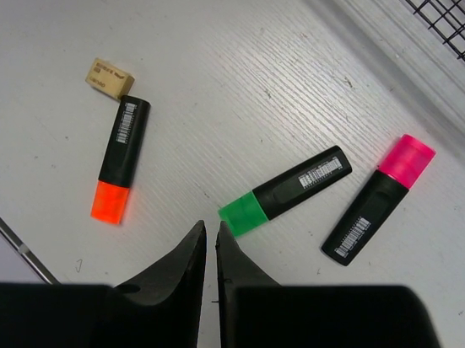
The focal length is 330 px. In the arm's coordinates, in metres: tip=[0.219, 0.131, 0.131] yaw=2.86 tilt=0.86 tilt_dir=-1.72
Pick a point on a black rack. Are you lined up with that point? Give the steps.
Black rack: at (462, 18)
Going straight down, the gripper lands at: (238, 209)
Gap right in the image: about 0.158 m
Gap up in the image: about 0.140 m
Image right, in the arm's axes = (cos(yaw), sin(yaw)) = (cos(2.86), sin(2.86)) = (-0.961, 0.278)
Image up, in the arm's axes = (-sin(yaw), cos(yaw)) = (-0.278, -0.961)
Move = gap right * image right + gap up * image up = 0.158 * (-0.961, 0.278) + 0.140 * (-0.278, -0.961) = (-0.191, -0.091) m
Target = tip + move = (0.219, 0.131) + (-0.191, -0.091) = (0.028, 0.040) m
Length of the move = sqrt((-0.191)^2 + (-0.091)^2) = 0.212 m
Lined up (within 0.02 m)? 0.212 >= 0.02, so no
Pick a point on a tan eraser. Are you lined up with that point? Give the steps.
Tan eraser: at (110, 77)
Going straight down, the gripper lands at: (238, 209)
Gap right in the image: about -0.106 m
Gap up in the image: about 0.104 m
Image right, in the arm's axes = (cos(yaw), sin(yaw)) = (cos(2.86), sin(2.86)) = (-0.961, 0.278)
Image up, in the arm's axes = (-sin(yaw), cos(yaw)) = (-0.278, -0.961)
Move = gap right * image right + gap up * image up = -0.106 * (-0.961, 0.278) + 0.104 * (-0.278, -0.961) = (0.073, -0.129) m
Target = tip + move = (0.219, 0.131) + (0.073, -0.129) = (0.292, 0.002) m
Length of the move = sqrt(0.073^2 + (-0.129)^2) = 0.148 m
Lined up (within 0.02 m)? 0.148 >= 0.02, so no
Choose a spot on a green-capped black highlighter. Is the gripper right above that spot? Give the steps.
Green-capped black highlighter: at (286, 191)
Going straight down, the gripper lands at: (238, 209)
Gap right in the image: about 0.036 m
Gap up in the image: about 0.013 m
Image right, in the arm's axes = (cos(yaw), sin(yaw)) = (cos(2.86), sin(2.86)) = (-0.961, 0.278)
Image up, in the arm's axes = (-sin(yaw), cos(yaw)) = (-0.278, -0.961)
Move = gap right * image right + gap up * image up = 0.036 * (-0.961, 0.278) + 0.013 * (-0.278, -0.961) = (-0.038, -0.002) m
Target = tip + move = (0.219, 0.131) + (-0.038, -0.002) = (0.181, 0.129) m
Length of the move = sqrt((-0.038)^2 + (-0.002)^2) = 0.038 m
Lined up (within 0.02 m)? 0.038 >= 0.02, so no
